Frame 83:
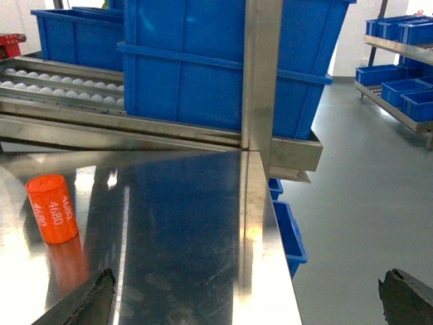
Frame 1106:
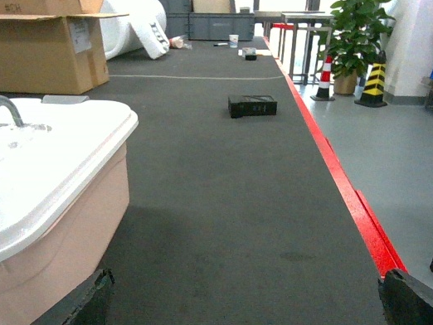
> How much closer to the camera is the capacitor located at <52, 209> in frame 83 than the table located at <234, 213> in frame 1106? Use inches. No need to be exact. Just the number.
4
